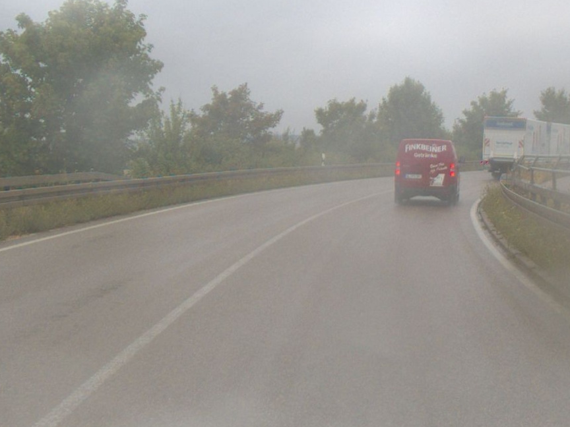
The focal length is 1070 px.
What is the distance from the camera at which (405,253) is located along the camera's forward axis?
54.6ft

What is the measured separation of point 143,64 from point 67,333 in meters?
24.8

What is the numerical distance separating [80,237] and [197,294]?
7159 mm

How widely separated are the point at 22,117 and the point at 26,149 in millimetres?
1872

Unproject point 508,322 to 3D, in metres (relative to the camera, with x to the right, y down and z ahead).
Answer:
(2.05, 0.95, 9.70)

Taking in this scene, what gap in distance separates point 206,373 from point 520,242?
9.40m

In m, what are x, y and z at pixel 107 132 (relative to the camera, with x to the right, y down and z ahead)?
(-5.20, -2.30, 31.67)

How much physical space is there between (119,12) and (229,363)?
2737 cm

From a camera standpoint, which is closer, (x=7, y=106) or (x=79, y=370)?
(x=79, y=370)

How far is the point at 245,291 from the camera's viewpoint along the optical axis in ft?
38.7

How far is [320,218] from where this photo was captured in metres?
24.3

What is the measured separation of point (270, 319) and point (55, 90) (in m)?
23.7

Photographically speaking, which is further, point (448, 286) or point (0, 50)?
point (0, 50)

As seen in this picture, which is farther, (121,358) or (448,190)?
(448,190)

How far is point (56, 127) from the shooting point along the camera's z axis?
3169 centimetres

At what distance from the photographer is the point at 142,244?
56.1ft

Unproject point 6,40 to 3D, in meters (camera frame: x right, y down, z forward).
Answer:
(-8.43, -5.02, 32.68)

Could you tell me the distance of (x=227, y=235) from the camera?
19.1 meters

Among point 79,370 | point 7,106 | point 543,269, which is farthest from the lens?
point 7,106

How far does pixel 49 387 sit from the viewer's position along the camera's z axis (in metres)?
7.03

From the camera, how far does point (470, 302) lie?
36.6 feet

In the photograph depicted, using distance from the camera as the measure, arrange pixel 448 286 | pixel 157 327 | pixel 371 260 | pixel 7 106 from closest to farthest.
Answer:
pixel 157 327
pixel 448 286
pixel 371 260
pixel 7 106

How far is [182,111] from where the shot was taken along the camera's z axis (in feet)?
152
